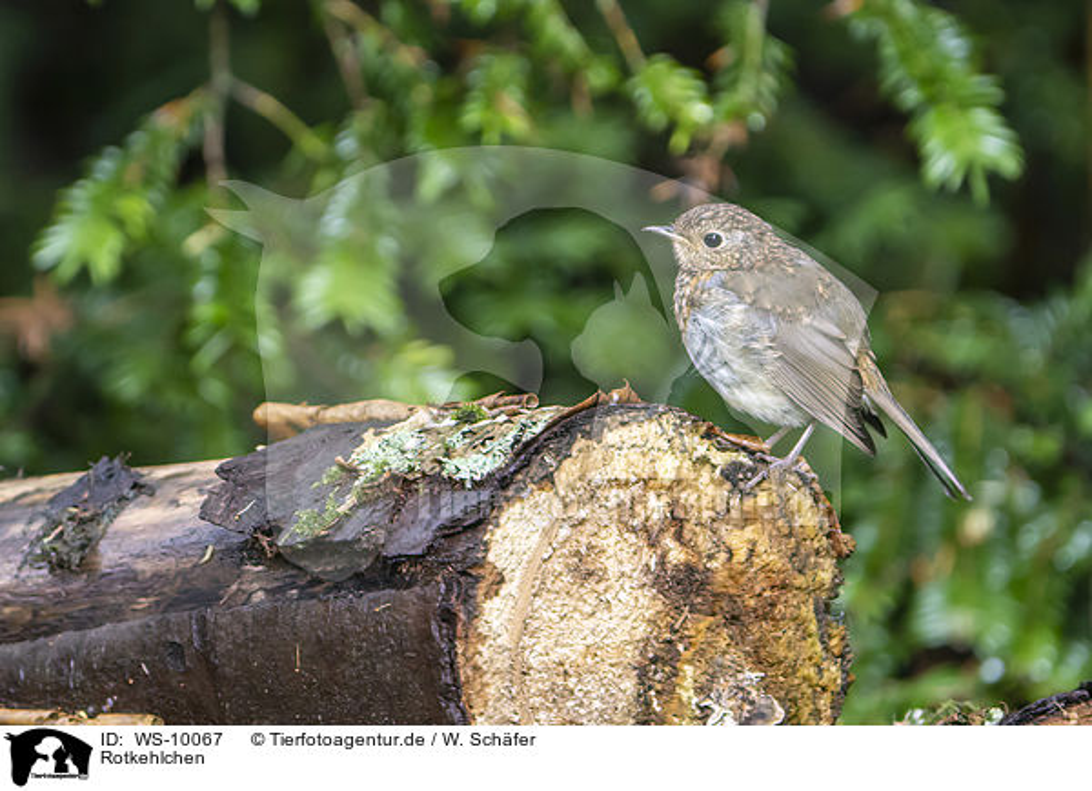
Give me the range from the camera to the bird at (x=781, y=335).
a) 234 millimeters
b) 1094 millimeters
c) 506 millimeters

c)

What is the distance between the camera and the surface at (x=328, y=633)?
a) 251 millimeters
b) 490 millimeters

b)

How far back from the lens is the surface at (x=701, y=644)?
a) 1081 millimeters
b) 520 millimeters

b)

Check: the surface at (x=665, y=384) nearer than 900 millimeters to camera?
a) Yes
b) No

a)

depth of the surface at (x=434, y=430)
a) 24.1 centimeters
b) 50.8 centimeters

b)

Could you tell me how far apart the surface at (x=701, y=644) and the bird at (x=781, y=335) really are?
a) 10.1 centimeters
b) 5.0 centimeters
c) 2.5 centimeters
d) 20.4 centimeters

a)

